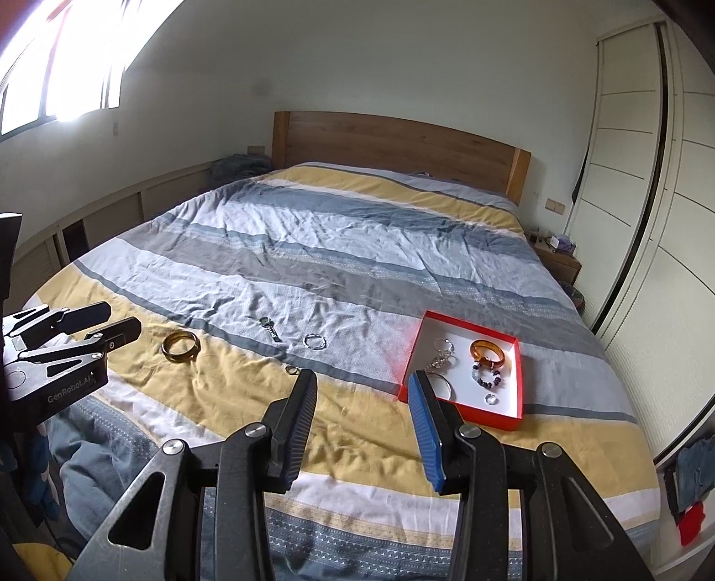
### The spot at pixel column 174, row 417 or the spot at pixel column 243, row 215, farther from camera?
Of the spot at pixel column 174, row 417 and the spot at pixel column 243, row 215, the camera is farther from the spot at pixel column 243, row 215.

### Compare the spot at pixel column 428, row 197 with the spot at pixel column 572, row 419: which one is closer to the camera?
Comparing the spot at pixel column 428, row 197 and the spot at pixel column 572, row 419, the smaller distance from the camera belongs to the spot at pixel column 572, row 419.

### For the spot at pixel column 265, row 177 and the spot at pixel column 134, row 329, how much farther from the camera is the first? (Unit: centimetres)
Along the depth axis, the spot at pixel column 265, row 177 lies beyond the spot at pixel column 134, row 329 by 143.8 centimetres.

